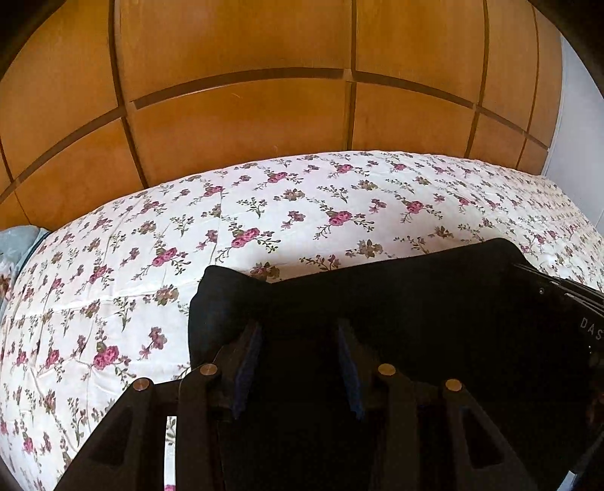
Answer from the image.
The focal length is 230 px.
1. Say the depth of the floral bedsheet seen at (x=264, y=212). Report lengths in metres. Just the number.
0.254
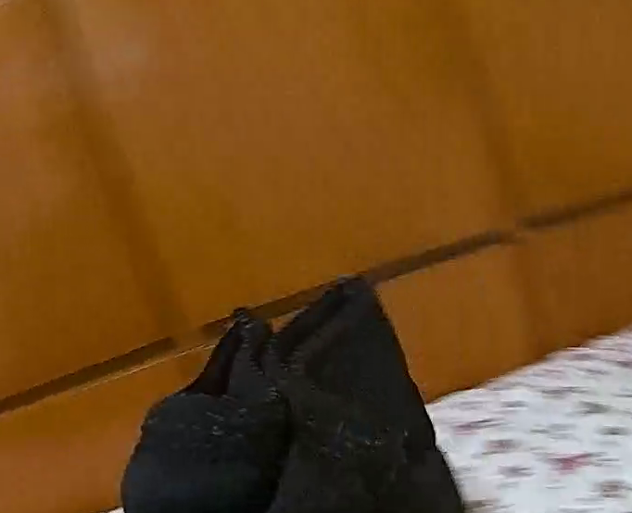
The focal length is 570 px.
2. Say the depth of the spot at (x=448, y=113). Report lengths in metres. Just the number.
0.593
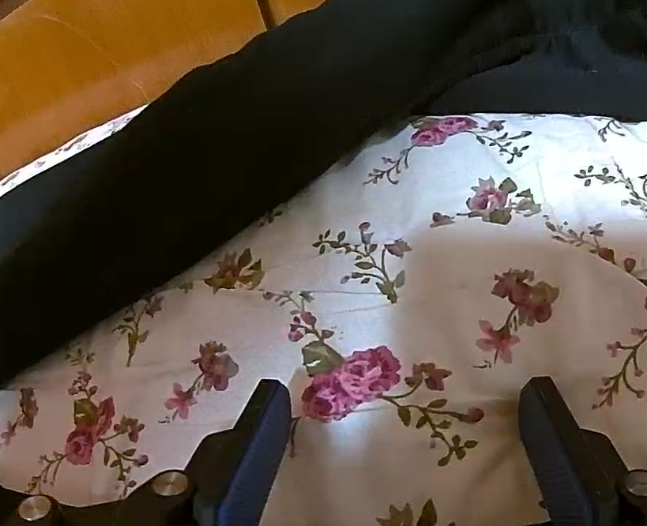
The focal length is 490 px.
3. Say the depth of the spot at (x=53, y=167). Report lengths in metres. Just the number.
0.350
